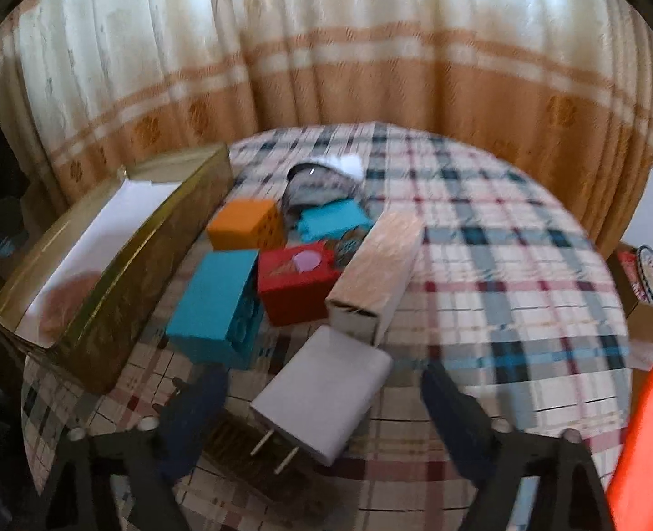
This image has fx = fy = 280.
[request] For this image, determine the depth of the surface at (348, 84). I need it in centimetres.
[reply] 40.8
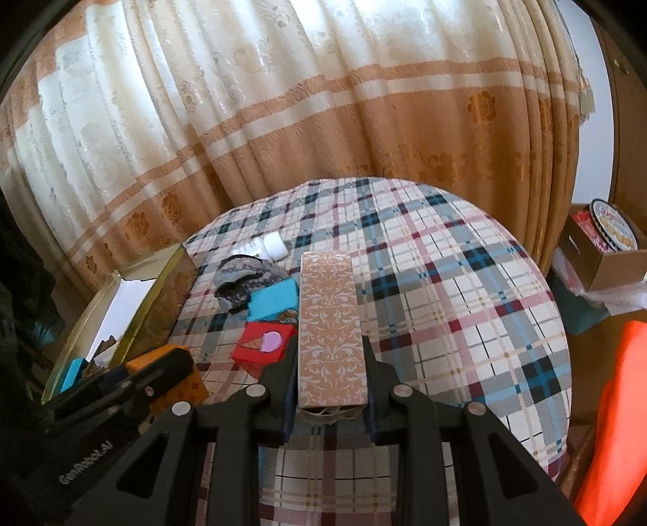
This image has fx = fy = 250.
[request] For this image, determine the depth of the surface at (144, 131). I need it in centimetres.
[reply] 41.0
